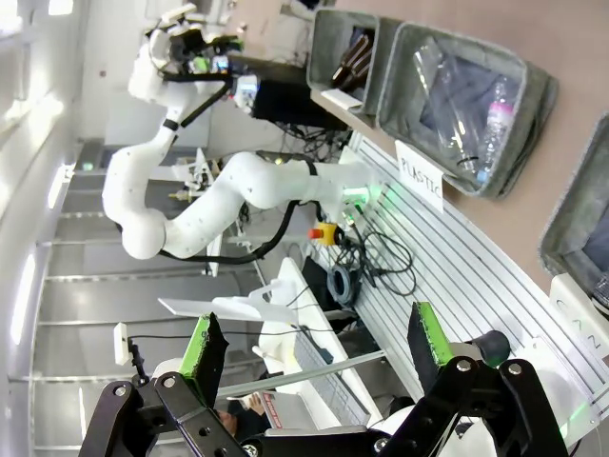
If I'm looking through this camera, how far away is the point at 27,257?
Around 2.72 meters.
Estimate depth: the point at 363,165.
Its depth is about 1.03 meters.
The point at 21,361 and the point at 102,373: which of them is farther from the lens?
Farther: the point at 102,373
